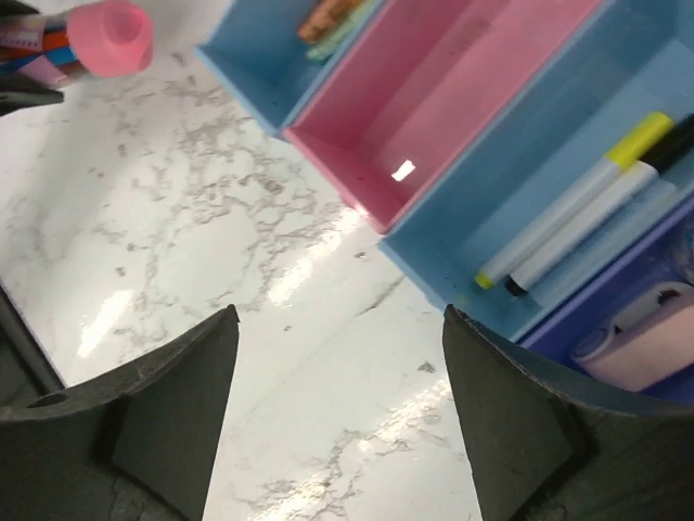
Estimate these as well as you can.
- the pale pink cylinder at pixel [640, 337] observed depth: 19.2 cm.
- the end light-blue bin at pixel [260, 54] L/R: Left.
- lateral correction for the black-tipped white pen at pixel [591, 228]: Right.
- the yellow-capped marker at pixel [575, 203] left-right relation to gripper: Right.
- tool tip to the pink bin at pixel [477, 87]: 17.4 cm.
